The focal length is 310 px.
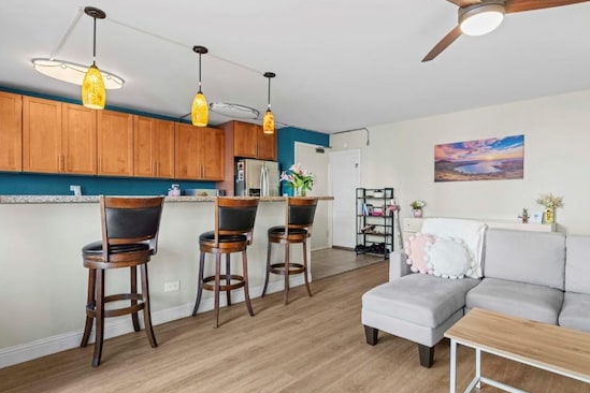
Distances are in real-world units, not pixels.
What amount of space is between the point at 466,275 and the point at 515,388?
107 cm

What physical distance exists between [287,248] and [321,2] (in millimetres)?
2232

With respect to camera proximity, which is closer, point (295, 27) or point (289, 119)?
point (295, 27)

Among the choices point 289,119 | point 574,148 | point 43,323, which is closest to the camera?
point 43,323

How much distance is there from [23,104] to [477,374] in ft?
17.3

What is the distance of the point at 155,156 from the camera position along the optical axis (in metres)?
4.92

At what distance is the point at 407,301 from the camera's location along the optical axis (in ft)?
6.76

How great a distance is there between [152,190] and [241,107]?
220 centimetres

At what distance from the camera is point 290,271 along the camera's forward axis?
335cm

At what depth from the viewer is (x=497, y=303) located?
207 centimetres

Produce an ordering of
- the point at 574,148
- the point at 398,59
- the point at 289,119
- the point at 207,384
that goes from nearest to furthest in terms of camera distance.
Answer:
1. the point at 207,384
2. the point at 398,59
3. the point at 574,148
4. the point at 289,119

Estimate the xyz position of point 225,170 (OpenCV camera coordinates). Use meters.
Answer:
(-1.27, -0.47, 5.69)

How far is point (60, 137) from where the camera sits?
4.11 m

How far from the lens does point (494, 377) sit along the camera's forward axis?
6.01ft

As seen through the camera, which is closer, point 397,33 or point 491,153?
point 397,33

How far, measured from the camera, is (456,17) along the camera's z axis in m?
2.30

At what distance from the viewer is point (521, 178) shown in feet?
14.0

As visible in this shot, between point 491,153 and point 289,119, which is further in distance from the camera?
point 289,119

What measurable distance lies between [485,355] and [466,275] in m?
0.67

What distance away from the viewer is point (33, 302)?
218 centimetres

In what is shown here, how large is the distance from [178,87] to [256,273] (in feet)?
8.10

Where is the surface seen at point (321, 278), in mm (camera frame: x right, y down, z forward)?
(374, 1133, 4193)

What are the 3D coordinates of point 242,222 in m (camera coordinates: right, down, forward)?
(-0.46, 0.24, 2.75)
